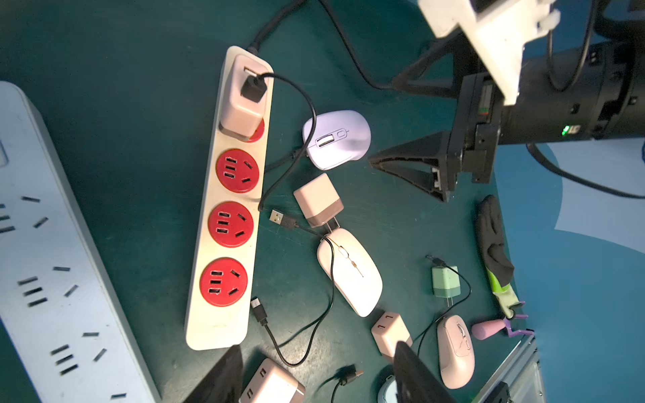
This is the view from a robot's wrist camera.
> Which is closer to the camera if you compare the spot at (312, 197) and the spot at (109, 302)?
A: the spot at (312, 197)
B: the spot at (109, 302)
B
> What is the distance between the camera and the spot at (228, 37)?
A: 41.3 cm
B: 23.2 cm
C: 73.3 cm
B
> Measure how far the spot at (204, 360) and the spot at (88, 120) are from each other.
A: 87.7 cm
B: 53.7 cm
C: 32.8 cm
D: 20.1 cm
D
